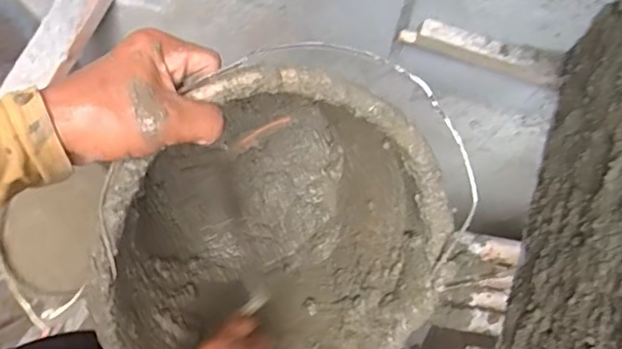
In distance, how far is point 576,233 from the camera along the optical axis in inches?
29.91

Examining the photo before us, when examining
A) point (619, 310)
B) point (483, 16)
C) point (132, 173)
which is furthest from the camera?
point (483, 16)

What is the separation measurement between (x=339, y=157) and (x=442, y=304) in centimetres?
77.2

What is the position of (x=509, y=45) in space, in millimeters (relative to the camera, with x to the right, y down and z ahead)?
(380, -246, 1097)

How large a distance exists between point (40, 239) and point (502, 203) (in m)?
1.342

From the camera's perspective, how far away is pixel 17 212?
1113mm

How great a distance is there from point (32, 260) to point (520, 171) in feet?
4.177

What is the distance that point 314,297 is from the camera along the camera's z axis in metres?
0.540

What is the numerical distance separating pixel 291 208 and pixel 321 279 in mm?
80

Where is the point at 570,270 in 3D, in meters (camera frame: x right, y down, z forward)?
(0.336, 0.124, 0.743)

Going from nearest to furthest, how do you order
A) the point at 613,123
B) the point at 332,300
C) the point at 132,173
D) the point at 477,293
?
the point at 132,173
the point at 332,300
the point at 613,123
the point at 477,293

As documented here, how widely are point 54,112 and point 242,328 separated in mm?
208

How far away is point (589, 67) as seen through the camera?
90.5cm

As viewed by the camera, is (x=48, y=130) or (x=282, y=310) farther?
(x=282, y=310)

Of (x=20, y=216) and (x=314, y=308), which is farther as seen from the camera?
(x=20, y=216)

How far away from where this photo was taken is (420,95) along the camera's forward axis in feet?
4.845

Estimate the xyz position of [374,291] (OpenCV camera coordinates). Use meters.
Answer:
(0.055, 0.101, 0.495)

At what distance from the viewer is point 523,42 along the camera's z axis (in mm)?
1081

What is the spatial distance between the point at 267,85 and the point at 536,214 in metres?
0.726

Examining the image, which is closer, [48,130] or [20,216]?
[48,130]

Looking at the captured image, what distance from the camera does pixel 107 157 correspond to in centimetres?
31.4

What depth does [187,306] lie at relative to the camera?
507 mm

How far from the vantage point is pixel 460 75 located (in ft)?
4.127
